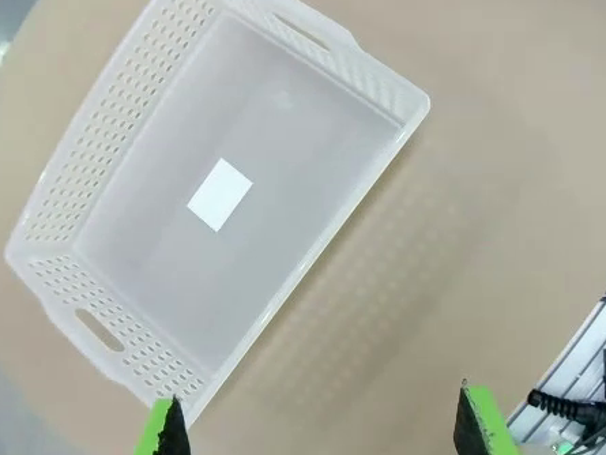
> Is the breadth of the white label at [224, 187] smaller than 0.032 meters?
no
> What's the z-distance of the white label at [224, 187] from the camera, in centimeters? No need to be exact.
Estimated at 39 centimeters.
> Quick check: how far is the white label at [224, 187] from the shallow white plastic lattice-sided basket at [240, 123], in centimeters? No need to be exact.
They're about 5 centimeters apart.
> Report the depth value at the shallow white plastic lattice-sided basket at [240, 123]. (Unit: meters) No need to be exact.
Roughly 0.39 meters.
